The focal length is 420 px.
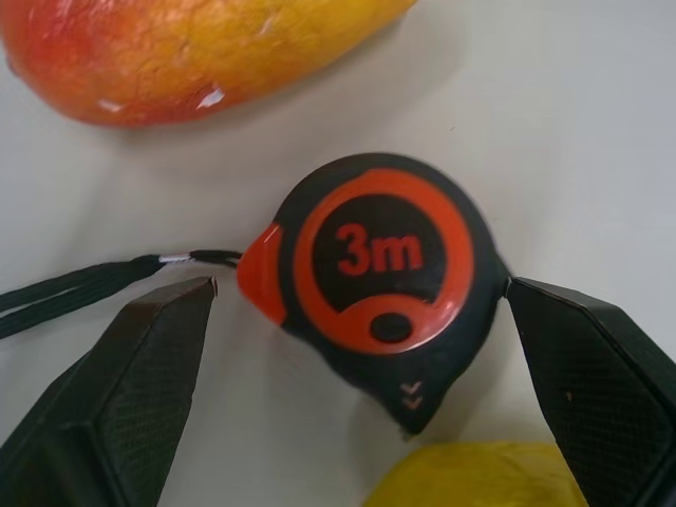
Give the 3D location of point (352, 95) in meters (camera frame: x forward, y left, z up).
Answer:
(0.143, -0.007, 0.054)

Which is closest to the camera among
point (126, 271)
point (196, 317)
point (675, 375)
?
point (675, 375)

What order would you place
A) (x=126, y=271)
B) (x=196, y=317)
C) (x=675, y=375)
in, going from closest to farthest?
(x=675, y=375), (x=196, y=317), (x=126, y=271)

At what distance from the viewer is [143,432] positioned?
64 millimetres

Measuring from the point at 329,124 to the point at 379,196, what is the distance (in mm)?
55

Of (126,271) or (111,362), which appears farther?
(126,271)

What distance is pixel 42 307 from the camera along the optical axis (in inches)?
4.68

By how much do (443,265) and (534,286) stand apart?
19 millimetres

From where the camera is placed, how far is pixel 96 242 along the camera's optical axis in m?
0.130

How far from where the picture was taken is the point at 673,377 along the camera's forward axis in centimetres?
6.0

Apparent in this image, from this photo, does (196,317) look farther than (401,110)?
No

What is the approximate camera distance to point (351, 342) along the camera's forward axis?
0.089 metres

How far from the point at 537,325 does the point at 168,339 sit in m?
0.072

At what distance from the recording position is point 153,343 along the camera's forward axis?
6.8cm

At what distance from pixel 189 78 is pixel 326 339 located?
0.219 ft

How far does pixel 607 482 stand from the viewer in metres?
0.066

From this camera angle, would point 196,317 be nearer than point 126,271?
Yes

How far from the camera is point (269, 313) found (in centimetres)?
9.5

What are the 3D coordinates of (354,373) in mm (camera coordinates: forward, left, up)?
(90, -5, -26)

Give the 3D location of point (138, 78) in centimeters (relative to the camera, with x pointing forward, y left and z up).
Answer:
(9.2, 4.3, 3.9)

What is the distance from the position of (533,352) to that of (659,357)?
0.082ft

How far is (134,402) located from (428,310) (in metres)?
0.059

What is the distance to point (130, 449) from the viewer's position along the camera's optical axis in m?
0.061
